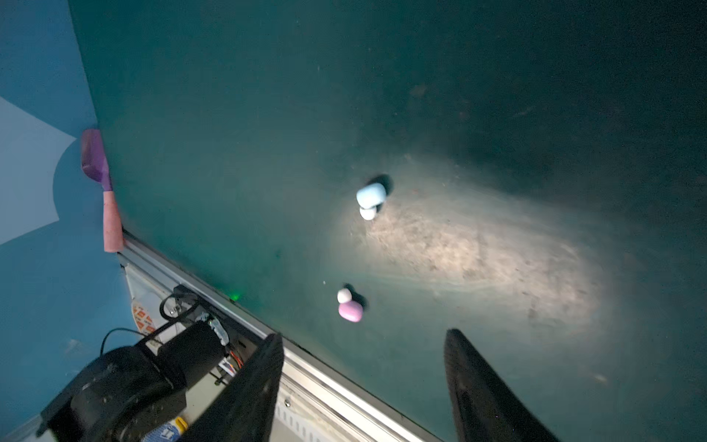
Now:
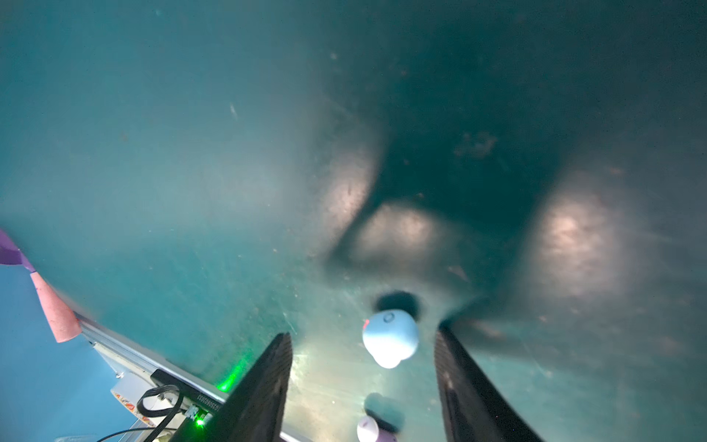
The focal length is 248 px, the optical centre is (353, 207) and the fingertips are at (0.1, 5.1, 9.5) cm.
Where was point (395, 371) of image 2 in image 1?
[369, 240]
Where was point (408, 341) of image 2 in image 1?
[379, 194]
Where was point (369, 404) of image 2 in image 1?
[349, 277]
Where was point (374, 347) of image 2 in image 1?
[359, 208]
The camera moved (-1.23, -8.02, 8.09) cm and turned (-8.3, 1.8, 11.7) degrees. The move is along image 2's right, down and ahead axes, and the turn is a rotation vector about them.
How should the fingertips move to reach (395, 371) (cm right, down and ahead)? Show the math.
In image 1: (369, 240)
Lens distortion: small
Corrected for the turn = (369, 240) rotated by (8.3, -1.8, -11.7) degrees = (364, 201)
Shift in y = 201 − 371 = -170 px
Pixels from centre = 201 − 207 = -6 px
Depth = (focal length × move down − pixels from centre × move ahead) / shift = (248 × (-8.02) − (-6) × 8.09) / (-170) = (-1988.96 − (-48.54)) / (-170) = -1940.42 / (-170) = 11.4 cm
Right of the camera ≈ 1.9 cm
Down from the camera ≈ 7.1 cm
From the fingertips = (right, down, depth) − fingertips = (1.9, 7.1, 11.4) − (0.1, 5.1, 9.5) = (1.8, 2.0, 1.9) cm
Would the fingertips close on that exact spot? no
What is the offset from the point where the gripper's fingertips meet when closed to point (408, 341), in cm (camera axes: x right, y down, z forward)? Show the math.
In image 1: (379, 194)
Lens distortion: small
Corrected for the turn = (379, 194) rotated by (8.3, -1.8, -11.7) degrees = (365, 153)
Shift in y = 153 − 341 = -188 px
Pixels from centre = 153 − 207 = -54 px
Depth = (focal length × move down − pixels from centre × move ahead) / shift = (248 × (-8.02) − (-54) × 8.09) / (-188) = (-1988.96 − (-436.86)) / (-188) = -1552.1 / (-188) = 8.3 cm
Right of the camera ≈ 1.8 cm
Down from the camera ≈ 4.2 cm
From the fingertips = (right, down, depth) − fingertips = (1.8, 4.2, 8.3) − (0.1, 5.1, 9.5) = (1.7, -0.9, -1.2) cm
Would the fingertips close on that exact spot? maybe
